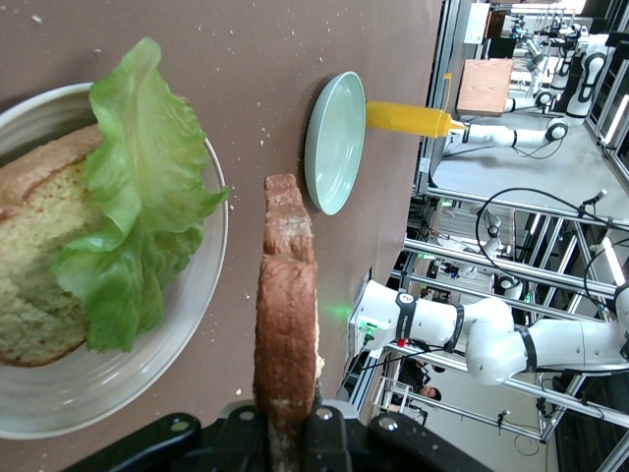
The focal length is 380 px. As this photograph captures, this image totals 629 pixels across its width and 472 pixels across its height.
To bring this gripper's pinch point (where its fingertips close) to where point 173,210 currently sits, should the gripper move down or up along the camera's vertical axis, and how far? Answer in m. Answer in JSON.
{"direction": "up", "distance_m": 0.079}

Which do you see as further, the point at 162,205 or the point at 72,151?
the point at 162,205

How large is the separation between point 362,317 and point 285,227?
939 mm

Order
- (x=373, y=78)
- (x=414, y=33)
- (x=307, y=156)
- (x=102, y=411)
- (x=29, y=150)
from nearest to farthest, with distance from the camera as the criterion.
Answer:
(x=29, y=150) < (x=102, y=411) < (x=307, y=156) < (x=373, y=78) < (x=414, y=33)

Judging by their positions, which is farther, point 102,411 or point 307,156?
point 307,156

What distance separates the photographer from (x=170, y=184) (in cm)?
20.9

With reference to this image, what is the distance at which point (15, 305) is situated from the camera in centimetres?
17.0

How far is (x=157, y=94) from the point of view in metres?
0.19

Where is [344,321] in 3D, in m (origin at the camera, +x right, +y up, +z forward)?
(0.066, -0.200, 0.945)

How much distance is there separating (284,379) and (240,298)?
32.6 centimetres

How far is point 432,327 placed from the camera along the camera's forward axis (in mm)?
992

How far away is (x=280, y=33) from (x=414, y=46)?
2.456ft

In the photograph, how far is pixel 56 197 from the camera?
0.17m

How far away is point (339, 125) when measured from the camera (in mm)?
572

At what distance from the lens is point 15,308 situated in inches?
6.72

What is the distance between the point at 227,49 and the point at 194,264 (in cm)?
17.7

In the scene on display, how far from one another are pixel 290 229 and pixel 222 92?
0.24 m

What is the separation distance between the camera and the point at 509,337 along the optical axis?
0.90m

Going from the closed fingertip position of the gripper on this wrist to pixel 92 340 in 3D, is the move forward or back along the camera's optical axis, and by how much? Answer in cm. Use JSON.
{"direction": "forward", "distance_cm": 4.0}

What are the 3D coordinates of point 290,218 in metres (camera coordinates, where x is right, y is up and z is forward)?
(-0.009, 0.007, 0.128)

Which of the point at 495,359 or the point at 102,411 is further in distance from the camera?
the point at 495,359

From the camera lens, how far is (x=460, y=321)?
3.269 ft

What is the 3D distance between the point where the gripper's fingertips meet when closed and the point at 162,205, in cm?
12.1

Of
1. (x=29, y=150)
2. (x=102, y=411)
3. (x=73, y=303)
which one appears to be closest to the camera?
(x=29, y=150)

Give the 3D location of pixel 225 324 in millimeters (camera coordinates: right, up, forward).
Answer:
(-99, -90, 406)

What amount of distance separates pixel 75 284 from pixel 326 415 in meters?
0.14

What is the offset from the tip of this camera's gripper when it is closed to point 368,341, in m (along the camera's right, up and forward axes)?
(0.151, -0.221, 0.899)
